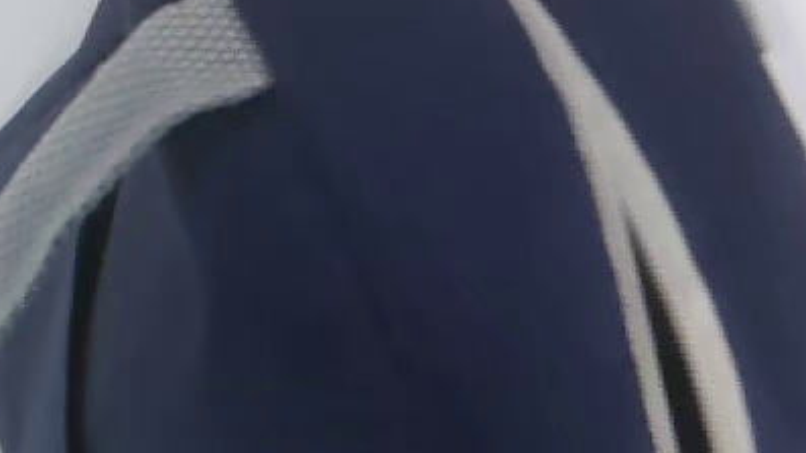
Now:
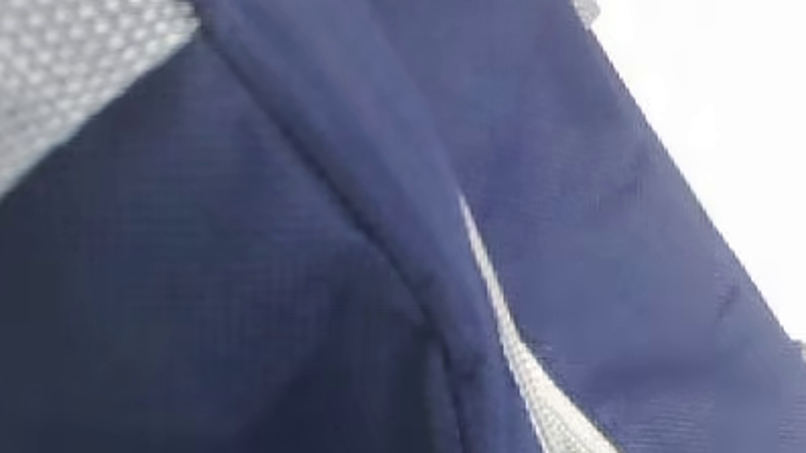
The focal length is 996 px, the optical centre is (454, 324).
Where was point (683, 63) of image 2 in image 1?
out of view
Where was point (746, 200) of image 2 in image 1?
out of view
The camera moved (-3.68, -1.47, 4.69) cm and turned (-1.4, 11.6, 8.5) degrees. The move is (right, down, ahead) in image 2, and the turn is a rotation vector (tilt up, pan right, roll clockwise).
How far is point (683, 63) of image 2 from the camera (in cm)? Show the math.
Match in image 1: out of view, so can't triangulate
Depth by eye: about 55.2 cm
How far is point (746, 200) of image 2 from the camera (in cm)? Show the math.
Match in image 1: out of view, so can't triangulate
Depth by eye: about 54.2 cm
